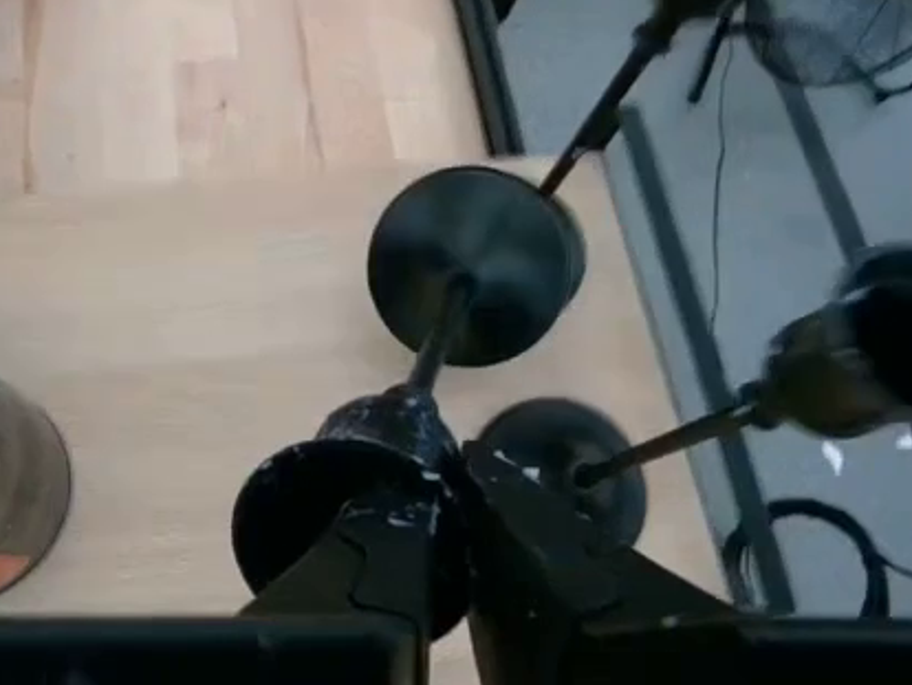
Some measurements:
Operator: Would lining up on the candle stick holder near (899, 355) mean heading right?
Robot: yes
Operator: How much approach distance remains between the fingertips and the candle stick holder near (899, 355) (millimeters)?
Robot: 19 mm from the fingertips.
